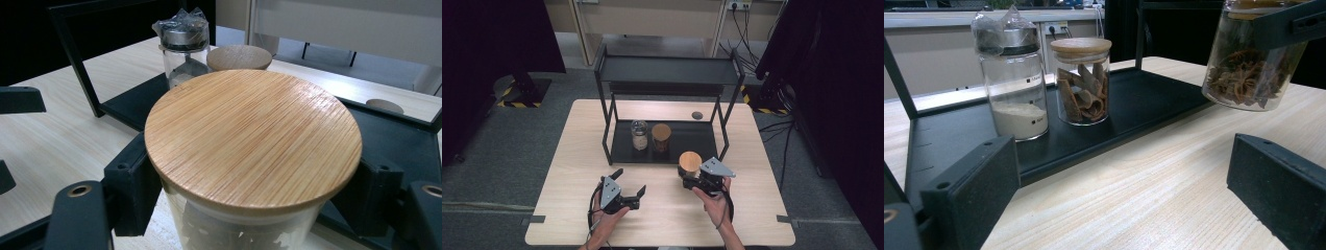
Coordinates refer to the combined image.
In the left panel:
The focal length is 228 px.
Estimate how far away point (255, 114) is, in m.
0.065
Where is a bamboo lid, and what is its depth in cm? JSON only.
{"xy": [254, 137], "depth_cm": 5.8}
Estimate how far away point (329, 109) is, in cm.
6.7
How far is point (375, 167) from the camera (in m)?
0.063
